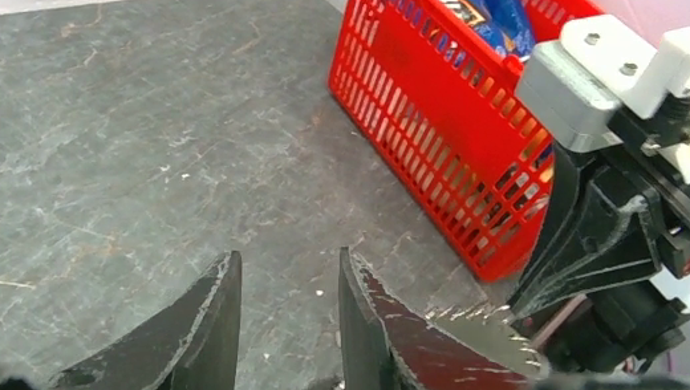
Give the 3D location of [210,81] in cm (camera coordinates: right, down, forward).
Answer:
(-18.7, -15.7, 77.9)

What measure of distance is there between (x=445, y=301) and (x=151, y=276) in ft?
1.063

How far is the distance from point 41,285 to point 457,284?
0.446 meters

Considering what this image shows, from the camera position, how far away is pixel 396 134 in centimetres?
75.7

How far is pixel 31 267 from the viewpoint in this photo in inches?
19.62

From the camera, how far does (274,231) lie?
636mm

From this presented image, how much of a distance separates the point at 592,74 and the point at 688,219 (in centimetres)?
7.6

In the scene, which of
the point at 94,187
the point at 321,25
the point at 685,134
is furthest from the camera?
the point at 321,25

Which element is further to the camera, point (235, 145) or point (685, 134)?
point (235, 145)

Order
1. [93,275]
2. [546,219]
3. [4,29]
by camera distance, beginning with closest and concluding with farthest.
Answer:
1. [546,219]
2. [93,275]
3. [4,29]

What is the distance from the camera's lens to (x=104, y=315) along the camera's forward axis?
19.50 inches

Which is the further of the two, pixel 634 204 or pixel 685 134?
pixel 634 204

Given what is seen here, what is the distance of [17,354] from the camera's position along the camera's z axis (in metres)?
0.445

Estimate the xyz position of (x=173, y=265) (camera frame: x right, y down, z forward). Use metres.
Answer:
(-0.171, 0.070, 0.556)

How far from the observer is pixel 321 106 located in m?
0.832

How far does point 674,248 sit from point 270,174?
48.8 centimetres

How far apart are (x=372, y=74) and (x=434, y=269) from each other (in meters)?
0.268

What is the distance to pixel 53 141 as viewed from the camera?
0.607 meters

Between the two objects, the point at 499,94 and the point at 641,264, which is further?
the point at 499,94

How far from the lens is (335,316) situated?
0.589 m

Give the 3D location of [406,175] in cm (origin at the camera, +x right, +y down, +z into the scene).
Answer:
(7.9, -2.5, 76.1)

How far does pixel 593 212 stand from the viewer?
0.273 metres

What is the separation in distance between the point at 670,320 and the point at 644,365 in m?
0.097
